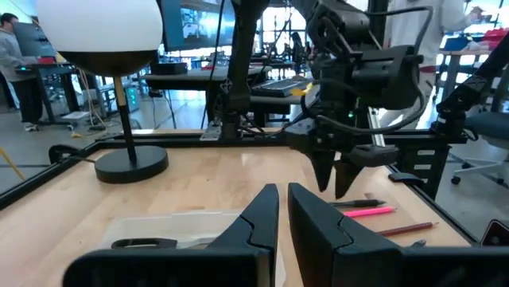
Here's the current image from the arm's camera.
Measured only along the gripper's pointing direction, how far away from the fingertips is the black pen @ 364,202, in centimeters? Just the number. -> 28.3
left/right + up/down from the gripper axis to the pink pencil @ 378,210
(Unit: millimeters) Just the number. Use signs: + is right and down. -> [189, 186]
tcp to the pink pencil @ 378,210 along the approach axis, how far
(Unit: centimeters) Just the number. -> 26.3
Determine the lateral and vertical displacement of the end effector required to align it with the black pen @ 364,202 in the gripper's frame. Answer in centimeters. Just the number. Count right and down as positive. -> [17.3, 18.4]
